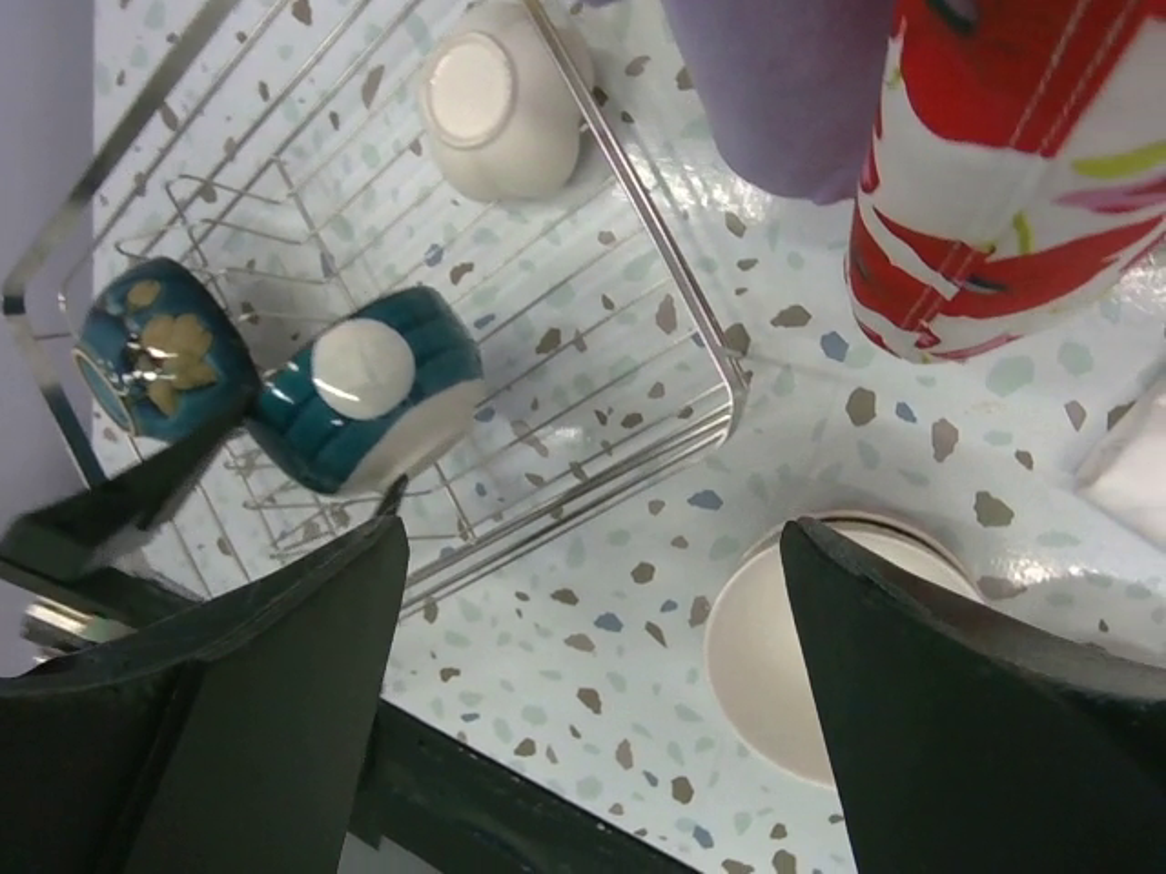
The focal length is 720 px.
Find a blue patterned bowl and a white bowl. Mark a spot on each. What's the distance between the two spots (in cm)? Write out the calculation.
Blue patterned bowl: at (383, 392), depth ≈ 29.7 cm
White bowl: at (500, 113), depth ≈ 33.7 cm
Difference in the image plane ≈ 14.2 cm
Depth difference = 33.7 - 29.7 = 4.0 cm
Distance = sqrt(difference in the image plane^2 + depth difference^2) = sqrt(14.2^2 + 4.0^2) = 14.8 cm
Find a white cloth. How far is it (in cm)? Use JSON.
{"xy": [1123, 472], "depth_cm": 28.8}
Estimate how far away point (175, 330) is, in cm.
40.5
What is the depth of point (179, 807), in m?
0.07
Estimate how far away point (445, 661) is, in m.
0.50
